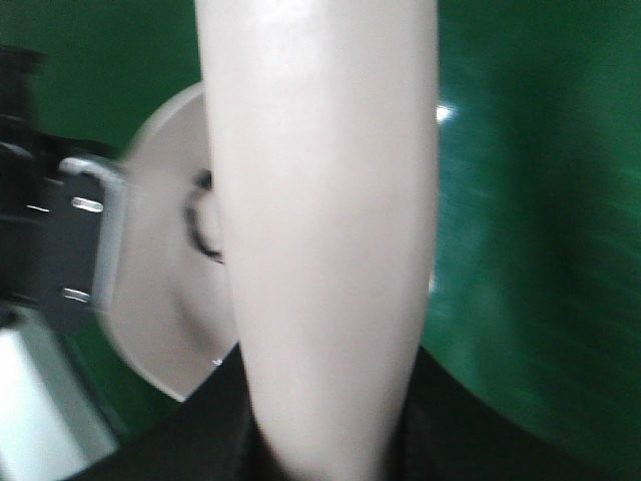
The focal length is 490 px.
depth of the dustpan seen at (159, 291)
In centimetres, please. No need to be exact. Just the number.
36
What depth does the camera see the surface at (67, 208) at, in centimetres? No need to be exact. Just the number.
22
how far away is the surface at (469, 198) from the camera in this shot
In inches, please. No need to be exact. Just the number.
13
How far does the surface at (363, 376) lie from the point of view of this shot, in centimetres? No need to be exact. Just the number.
8
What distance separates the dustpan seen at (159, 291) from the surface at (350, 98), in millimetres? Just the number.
326
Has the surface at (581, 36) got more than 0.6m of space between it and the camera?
no
